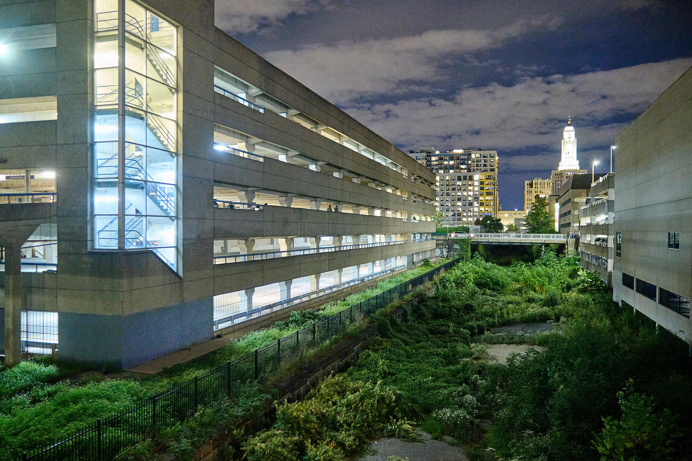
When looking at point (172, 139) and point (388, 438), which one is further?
point (172, 139)

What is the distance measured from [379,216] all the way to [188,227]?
25.3m

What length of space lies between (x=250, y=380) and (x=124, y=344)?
468cm

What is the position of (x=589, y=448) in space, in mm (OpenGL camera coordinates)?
(6090, -5448, -10509)

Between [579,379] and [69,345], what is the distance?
55.0 feet

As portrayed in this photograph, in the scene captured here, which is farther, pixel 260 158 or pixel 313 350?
pixel 260 158

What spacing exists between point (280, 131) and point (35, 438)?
1826cm

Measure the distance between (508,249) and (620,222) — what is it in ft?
151

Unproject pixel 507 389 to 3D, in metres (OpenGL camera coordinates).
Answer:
(6.13, -6.03, -16.09)

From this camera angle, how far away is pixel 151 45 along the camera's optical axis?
16.2 meters

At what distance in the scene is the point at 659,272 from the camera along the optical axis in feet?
62.9

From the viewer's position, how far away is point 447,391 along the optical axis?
1629cm

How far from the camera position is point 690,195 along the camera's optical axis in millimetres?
15754

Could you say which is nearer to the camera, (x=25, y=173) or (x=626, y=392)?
(x=626, y=392)

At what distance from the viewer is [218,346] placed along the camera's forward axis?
57.5 ft

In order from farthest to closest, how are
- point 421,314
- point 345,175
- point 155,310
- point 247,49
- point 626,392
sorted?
point 345,175
point 421,314
point 247,49
point 155,310
point 626,392

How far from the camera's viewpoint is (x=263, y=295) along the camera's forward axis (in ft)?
76.0

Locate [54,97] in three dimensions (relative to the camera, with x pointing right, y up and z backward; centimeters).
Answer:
(-1047, 480, -1585)

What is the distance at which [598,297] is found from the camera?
103 ft

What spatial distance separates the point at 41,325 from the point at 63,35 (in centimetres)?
1024

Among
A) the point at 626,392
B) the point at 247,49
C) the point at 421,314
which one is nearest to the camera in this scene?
the point at 626,392

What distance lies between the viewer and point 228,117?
785 inches

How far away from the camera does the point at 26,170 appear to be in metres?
16.3
